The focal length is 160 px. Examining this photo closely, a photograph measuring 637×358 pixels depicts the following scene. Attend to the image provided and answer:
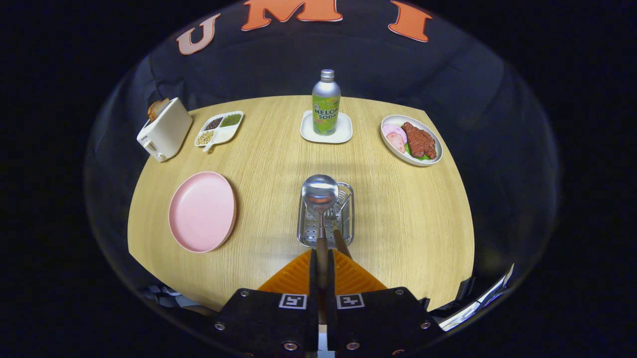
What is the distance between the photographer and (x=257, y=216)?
1.043 feet

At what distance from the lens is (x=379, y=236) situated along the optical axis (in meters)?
0.299

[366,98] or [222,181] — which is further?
[366,98]

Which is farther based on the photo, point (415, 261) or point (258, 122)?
point (258, 122)

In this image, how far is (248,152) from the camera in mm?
399

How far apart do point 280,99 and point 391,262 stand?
69.2cm

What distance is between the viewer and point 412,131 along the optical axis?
0.401 meters

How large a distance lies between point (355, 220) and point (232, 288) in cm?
31.8

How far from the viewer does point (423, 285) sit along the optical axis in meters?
0.235

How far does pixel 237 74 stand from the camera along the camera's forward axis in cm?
48.3

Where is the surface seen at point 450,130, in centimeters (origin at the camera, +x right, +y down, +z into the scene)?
(59.5, -29.6, 54.5)

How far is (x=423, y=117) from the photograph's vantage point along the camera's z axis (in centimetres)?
49.7

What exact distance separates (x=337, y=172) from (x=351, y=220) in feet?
0.437

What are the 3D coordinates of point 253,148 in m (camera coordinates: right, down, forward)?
(-0.188, -0.115, 0.406)

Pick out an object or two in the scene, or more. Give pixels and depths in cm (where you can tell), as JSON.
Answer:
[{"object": "soda bottle", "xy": [325, 101], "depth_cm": 30.5}, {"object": "fork", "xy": [338, 236]}, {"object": "spoon", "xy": [319, 193], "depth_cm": 18.6}, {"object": "pink plate", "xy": [203, 211], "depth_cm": 30.4}, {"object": "white toaster", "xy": [164, 130]}, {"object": "wire cutlery holder", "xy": [349, 218]}]

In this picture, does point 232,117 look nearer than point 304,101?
Yes

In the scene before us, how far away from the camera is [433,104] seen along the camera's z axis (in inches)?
20.84

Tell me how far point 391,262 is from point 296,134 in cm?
43.3
